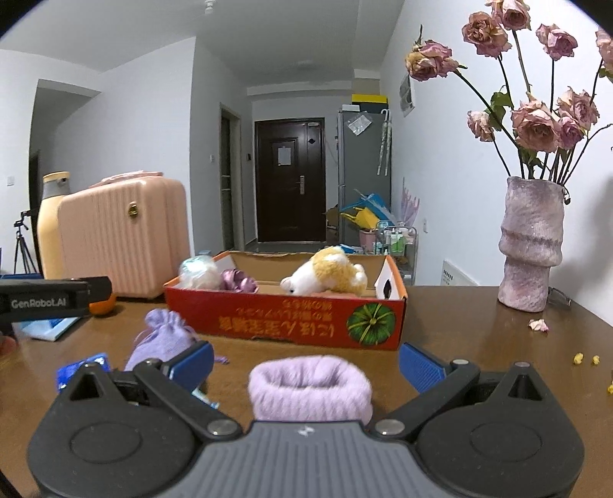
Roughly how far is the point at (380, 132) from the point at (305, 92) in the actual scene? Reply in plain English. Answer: Looks like 2.20m.
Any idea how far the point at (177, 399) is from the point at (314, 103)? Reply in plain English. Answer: 5.01m
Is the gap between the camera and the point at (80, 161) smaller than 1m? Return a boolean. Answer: False
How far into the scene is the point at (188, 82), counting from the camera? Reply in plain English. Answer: I'd estimate 2.20m.
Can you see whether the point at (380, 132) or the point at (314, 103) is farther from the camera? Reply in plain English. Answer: I'd go with the point at (314, 103).
